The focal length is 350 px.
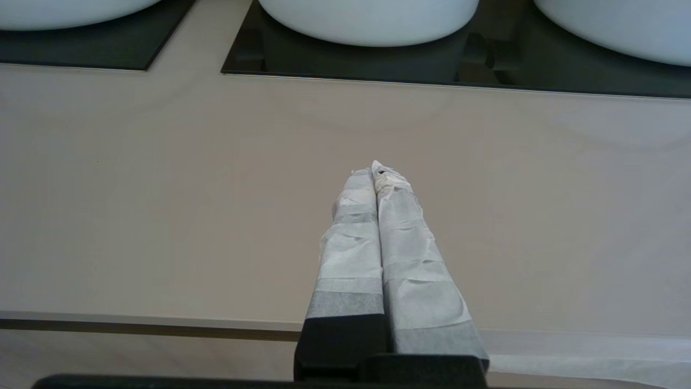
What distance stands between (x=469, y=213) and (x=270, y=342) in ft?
0.60

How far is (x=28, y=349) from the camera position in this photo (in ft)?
0.74

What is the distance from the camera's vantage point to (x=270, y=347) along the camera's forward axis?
0.749 feet

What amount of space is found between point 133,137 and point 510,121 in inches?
14.65

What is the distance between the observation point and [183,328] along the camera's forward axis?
9.11 inches

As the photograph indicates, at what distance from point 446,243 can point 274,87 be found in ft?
0.80

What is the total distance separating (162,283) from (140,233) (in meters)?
0.05

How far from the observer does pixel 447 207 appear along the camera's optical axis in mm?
292

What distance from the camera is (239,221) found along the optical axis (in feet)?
0.92

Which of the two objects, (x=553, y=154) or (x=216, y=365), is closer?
(x=216, y=365)

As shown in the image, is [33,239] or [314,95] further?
[314,95]

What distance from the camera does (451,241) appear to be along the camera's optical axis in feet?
0.90

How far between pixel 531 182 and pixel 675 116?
20.7 centimetres

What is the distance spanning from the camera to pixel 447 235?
0.906 ft

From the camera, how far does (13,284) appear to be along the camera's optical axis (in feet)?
0.80

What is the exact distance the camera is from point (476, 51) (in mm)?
431

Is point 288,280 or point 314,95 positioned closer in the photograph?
point 288,280

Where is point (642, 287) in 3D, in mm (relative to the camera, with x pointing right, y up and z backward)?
(219, -68, -255)

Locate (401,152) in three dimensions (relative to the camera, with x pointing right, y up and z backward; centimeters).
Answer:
(5.2, 4.0, -32.9)

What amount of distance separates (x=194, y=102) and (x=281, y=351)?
0.871ft

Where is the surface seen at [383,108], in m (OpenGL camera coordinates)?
(0.039, 0.089, -0.364)
